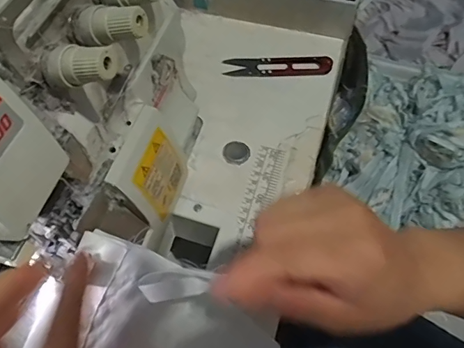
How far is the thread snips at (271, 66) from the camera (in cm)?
47.9
